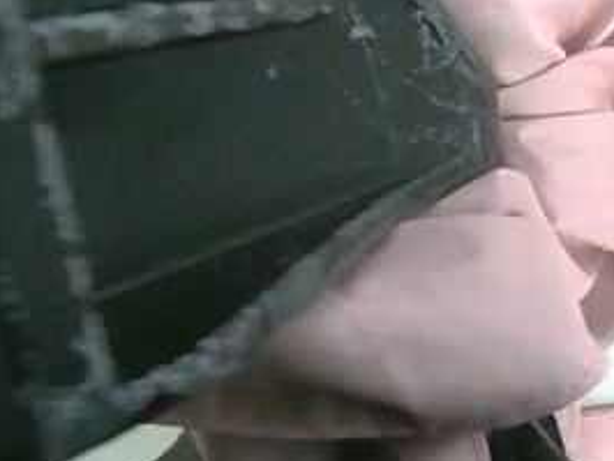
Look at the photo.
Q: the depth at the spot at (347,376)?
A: About 3 in
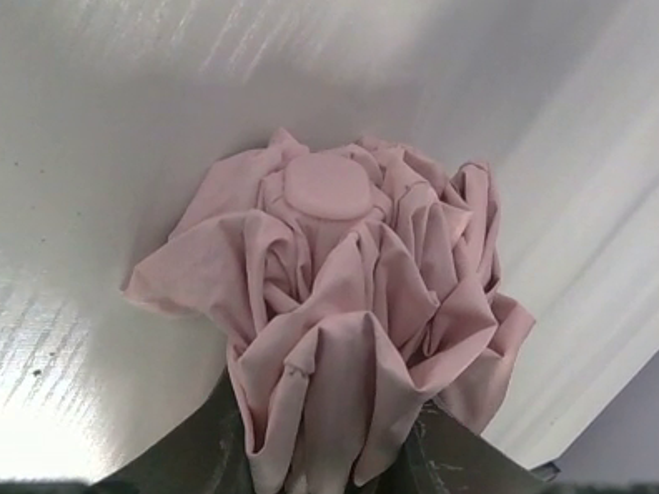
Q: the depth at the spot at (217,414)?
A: About 4 in
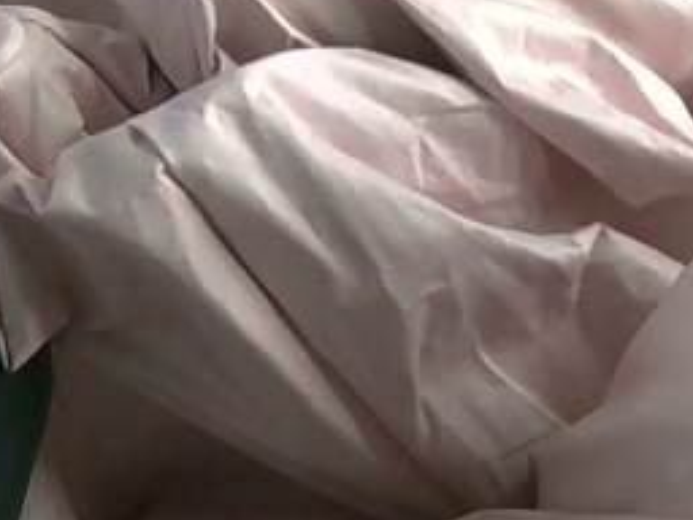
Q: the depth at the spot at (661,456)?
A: About 4 in
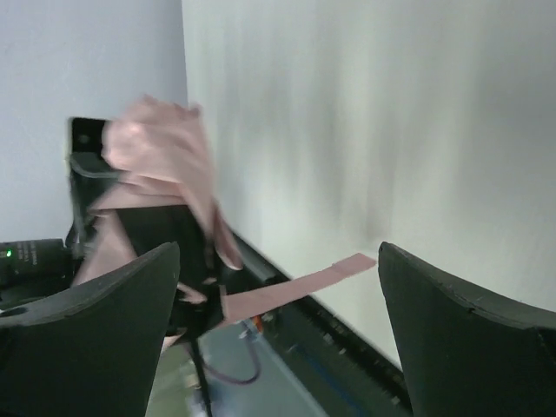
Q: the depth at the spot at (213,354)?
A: About 34 in
